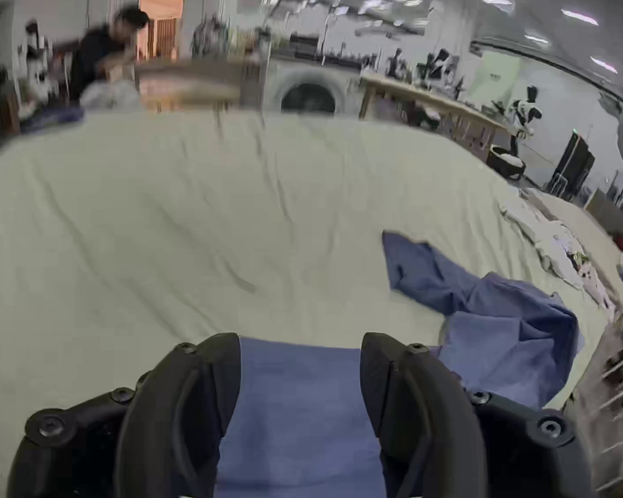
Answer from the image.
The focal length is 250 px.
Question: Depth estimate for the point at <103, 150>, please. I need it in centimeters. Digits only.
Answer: 43.0

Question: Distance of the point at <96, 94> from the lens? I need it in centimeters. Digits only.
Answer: 91.8

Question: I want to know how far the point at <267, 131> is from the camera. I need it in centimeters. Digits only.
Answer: 66.8

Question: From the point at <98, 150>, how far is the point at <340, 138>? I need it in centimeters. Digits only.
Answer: 69.7

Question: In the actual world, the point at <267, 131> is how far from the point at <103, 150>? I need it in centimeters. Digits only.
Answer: 46.1

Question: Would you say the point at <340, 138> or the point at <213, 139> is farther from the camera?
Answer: point at <340, 138>

